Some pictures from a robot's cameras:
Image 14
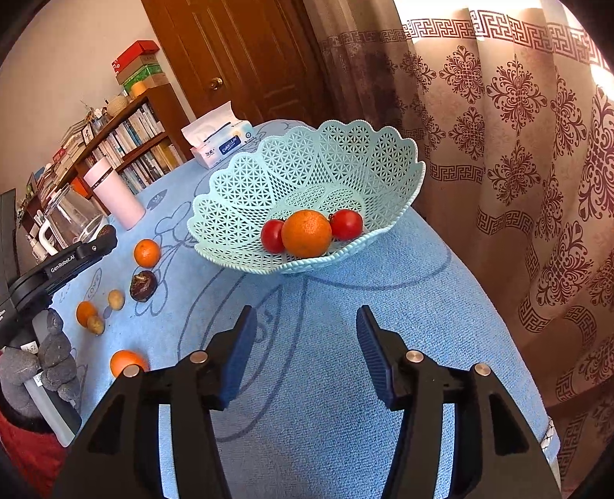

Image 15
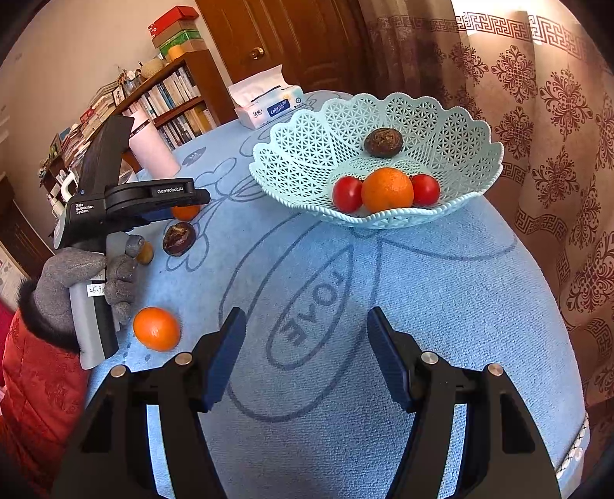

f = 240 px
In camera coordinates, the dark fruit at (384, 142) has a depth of 215 mm.
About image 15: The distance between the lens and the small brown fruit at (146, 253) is 239 mm.
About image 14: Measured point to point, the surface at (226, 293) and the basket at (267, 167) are 159 mm apart.
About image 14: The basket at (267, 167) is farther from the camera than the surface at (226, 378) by 209 mm.
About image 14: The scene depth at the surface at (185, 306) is 206 mm.
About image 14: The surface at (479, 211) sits 407 mm from the camera.
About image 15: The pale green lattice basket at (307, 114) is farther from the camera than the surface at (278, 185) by 46 mm.
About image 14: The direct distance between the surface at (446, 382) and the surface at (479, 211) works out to 489 mm.
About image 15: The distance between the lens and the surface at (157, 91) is 919 mm.
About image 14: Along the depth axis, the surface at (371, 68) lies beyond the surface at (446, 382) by 586 mm.
